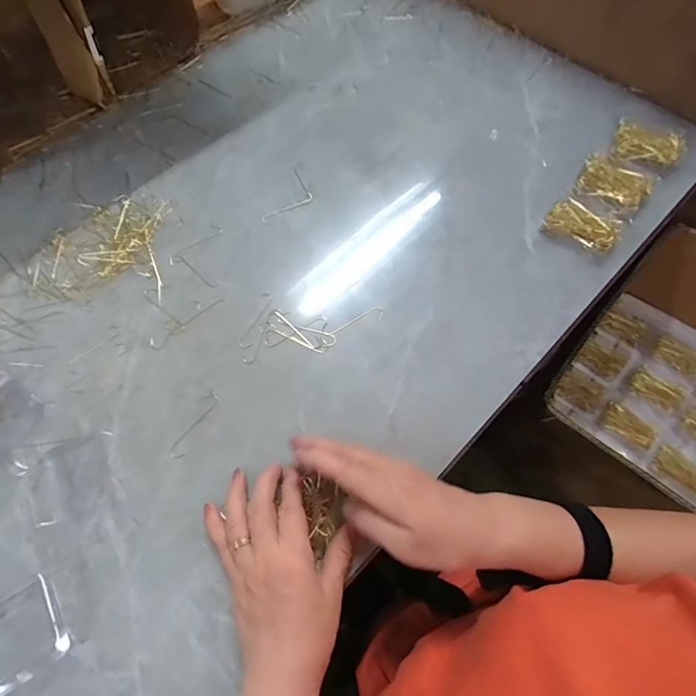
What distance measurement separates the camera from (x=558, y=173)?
0.509 metres

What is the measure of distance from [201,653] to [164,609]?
43 millimetres

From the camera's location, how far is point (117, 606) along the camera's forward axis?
338 millimetres

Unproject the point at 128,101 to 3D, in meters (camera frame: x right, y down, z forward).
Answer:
(-0.293, -0.327, 0.568)

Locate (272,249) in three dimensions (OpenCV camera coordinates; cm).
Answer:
(-8.2, -10.7, 46.8)

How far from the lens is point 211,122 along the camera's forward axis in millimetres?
549

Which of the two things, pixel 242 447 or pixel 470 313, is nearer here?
pixel 242 447

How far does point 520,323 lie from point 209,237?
34.3cm

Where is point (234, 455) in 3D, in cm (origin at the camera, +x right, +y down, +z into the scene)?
(-10.1, 9.5, 38.4)

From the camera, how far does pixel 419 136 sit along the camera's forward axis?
1.819 feet

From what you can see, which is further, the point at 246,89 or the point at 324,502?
the point at 246,89

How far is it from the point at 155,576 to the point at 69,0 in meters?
0.593

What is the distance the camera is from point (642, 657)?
0.223 meters

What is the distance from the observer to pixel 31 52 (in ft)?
1.996

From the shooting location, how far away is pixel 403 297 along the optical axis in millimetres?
448

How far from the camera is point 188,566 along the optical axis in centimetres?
34.9

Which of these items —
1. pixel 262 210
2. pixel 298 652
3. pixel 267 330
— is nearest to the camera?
pixel 298 652

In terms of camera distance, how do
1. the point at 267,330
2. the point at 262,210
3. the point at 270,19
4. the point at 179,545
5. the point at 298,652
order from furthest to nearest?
the point at 270,19 → the point at 262,210 → the point at 267,330 → the point at 179,545 → the point at 298,652

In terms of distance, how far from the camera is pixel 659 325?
0.706 metres

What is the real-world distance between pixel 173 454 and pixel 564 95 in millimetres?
631

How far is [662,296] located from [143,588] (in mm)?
774

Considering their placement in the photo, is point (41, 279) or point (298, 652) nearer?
point (298, 652)

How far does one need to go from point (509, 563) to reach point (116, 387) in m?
0.364
